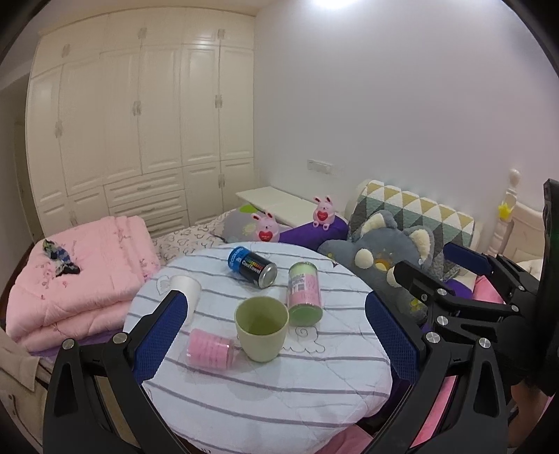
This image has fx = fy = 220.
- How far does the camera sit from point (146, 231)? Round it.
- 130 centimetres, roughly.
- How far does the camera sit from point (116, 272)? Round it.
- 76 centimetres, roughly.
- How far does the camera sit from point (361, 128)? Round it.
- 116 centimetres, roughly.
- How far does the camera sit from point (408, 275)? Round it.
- 13 centimetres, roughly.
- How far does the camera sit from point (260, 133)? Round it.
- 205 centimetres, roughly.
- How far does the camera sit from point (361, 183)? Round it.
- 118 centimetres, roughly.
